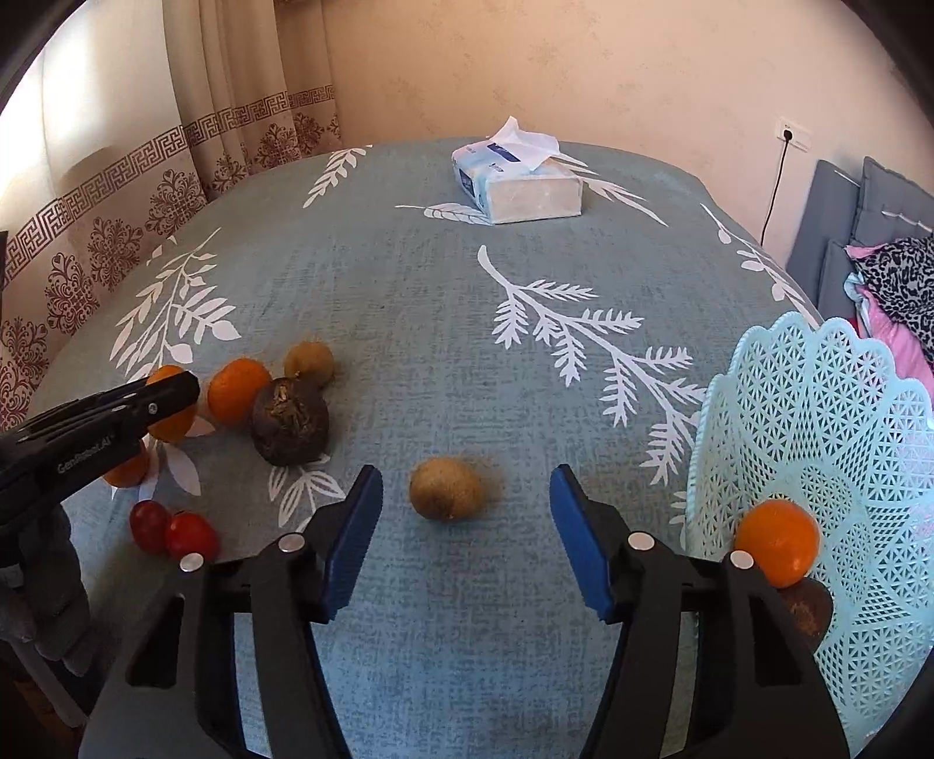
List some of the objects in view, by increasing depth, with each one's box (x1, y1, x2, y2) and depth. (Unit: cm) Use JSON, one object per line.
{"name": "red cherry tomato", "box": [165, 511, 219, 561], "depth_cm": 11.4}
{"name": "brown potato", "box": [409, 457, 486, 520], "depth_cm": 12.6}
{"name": "dark brown beetroot", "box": [251, 376, 329, 466], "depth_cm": 14.5}
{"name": "orange fruit", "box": [207, 357, 272, 427], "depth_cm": 15.2}
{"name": "brown potato", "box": [284, 341, 334, 388], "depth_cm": 17.5}
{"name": "tissue pack", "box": [452, 119, 583, 224], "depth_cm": 25.9}

